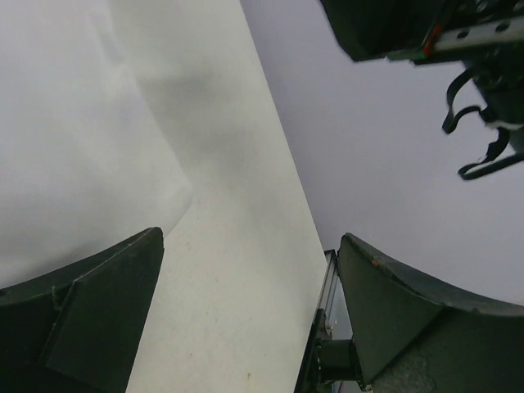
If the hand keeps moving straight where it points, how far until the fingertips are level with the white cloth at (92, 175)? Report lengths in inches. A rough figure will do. 3 inches
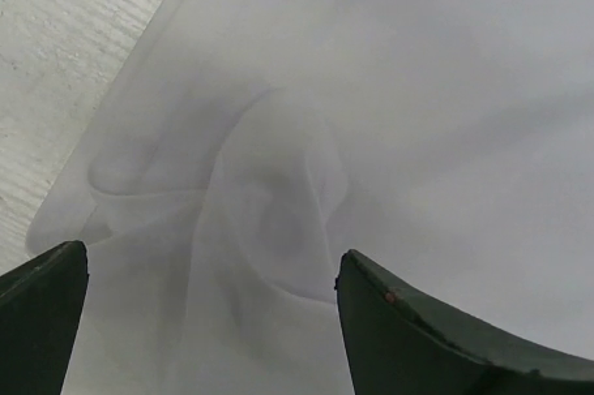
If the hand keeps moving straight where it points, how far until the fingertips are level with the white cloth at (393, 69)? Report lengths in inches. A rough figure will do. 3 inches
